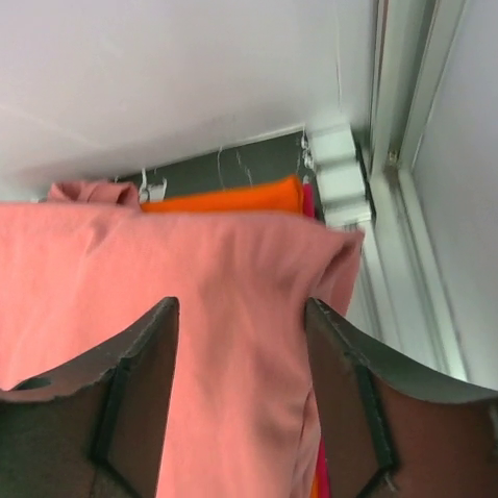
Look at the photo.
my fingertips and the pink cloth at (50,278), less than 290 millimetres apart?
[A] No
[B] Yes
B
